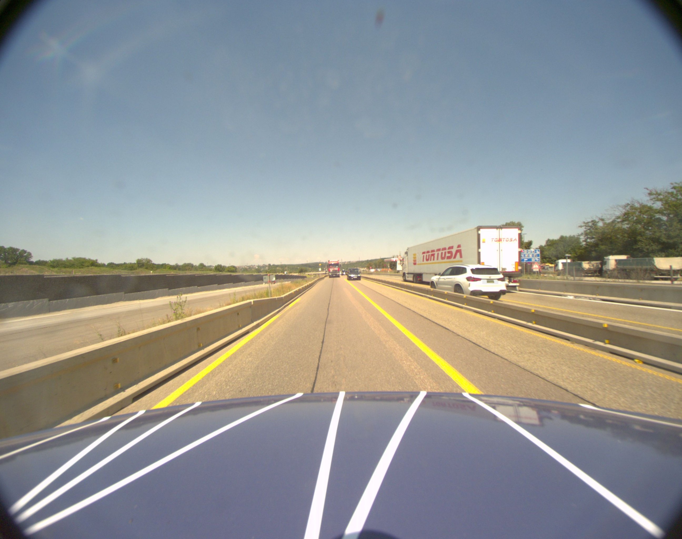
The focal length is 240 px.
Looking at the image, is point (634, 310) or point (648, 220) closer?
point (634, 310)

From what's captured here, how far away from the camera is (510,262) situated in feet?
43.9

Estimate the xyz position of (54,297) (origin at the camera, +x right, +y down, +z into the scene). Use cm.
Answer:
(-3580, 312, 2980)

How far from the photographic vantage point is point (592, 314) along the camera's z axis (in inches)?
337

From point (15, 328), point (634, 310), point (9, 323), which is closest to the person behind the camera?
point (634, 310)

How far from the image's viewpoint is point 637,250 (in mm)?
37676

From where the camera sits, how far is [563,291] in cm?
1229

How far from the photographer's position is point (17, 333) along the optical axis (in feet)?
53.3

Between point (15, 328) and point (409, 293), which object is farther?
point (15, 328)

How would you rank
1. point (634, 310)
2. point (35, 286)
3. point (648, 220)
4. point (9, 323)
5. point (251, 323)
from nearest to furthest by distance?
point (251, 323)
point (634, 310)
point (9, 323)
point (35, 286)
point (648, 220)

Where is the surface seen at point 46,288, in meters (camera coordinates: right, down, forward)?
(-35.84, 1.98, 29.05)

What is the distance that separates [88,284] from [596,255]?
86527mm

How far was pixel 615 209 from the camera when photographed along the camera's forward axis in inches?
1727

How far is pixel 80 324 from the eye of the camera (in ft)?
61.5

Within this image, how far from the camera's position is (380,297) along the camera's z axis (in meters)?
13.8

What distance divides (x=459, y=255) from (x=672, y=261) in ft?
115

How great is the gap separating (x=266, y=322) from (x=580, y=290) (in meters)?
14.3

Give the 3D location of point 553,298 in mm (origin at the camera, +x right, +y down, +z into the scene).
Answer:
(11512, 1444, 13082)

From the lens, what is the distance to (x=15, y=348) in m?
12.1

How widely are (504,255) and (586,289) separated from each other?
3.67m

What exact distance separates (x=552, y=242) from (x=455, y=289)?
8461 centimetres

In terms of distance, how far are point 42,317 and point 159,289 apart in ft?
74.6

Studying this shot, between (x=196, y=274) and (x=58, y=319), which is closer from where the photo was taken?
(x=58, y=319)
